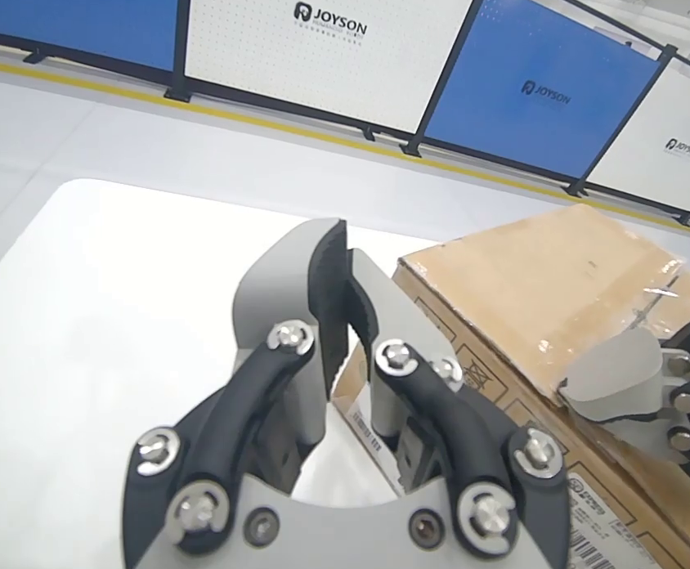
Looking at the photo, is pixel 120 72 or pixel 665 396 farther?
pixel 120 72

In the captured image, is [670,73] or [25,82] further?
[670,73]

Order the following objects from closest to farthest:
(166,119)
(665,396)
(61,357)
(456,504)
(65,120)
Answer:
(456,504)
(665,396)
(61,357)
(65,120)
(166,119)

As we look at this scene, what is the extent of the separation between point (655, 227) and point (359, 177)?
8.411 ft

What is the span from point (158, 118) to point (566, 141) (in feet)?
9.019

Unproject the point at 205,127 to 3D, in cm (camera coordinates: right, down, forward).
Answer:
(-74.6, -83.7, 200.8)

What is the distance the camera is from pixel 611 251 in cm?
34.0

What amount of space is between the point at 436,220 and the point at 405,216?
7.29 inches

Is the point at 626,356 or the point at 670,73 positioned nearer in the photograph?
the point at 626,356

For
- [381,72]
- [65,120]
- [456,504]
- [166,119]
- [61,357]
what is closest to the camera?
[456,504]

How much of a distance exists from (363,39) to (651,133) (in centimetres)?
235.8

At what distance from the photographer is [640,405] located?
0.153 meters

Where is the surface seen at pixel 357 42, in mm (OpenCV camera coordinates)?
(72, -1384, 2115)

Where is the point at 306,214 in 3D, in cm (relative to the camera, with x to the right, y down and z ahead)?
(-17.1, -31.3, 172.7)

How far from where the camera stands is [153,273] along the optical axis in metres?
0.384

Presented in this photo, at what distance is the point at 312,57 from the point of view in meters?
2.140

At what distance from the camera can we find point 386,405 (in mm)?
92

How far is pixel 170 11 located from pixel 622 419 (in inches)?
97.20

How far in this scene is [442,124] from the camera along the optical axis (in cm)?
255.4

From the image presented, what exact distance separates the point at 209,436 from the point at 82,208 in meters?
0.444

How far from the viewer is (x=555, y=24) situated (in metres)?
2.173

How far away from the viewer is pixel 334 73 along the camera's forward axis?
7.292 ft

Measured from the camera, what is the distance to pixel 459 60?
225.8 cm
